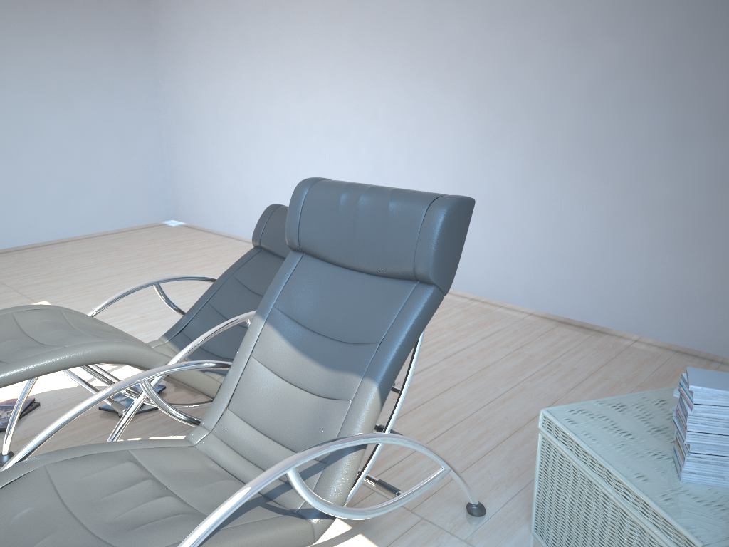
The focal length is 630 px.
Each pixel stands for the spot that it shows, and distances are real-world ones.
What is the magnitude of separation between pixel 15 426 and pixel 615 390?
2974mm

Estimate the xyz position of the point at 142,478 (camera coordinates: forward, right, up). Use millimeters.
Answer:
(1876, -661, -608)

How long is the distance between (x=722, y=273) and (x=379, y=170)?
2676mm

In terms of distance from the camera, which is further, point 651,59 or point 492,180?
point 492,180

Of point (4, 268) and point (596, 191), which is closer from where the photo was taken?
point (596, 191)

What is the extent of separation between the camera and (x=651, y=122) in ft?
12.2

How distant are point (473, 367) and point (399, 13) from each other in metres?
2.78

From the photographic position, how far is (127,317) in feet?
15.0

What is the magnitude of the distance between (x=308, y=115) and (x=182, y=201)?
2.51 meters

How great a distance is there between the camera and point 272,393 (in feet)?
7.24

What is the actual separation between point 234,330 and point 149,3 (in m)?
5.43

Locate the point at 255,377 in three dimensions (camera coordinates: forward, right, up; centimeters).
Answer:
(225, -39, -37)

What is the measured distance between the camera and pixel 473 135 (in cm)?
458

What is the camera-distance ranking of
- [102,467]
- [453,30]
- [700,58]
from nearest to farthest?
[102,467], [700,58], [453,30]

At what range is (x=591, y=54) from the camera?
12.7 ft

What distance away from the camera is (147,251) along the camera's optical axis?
21.2ft

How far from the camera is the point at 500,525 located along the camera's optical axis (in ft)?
7.81

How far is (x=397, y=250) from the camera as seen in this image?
2.08 m

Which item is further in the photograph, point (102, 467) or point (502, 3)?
point (502, 3)

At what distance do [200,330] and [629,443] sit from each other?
205 centimetres

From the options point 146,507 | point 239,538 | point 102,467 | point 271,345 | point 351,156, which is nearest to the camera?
point 239,538

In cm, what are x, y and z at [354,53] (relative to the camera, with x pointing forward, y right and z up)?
(519, -8, 181)

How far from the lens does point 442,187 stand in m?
4.87
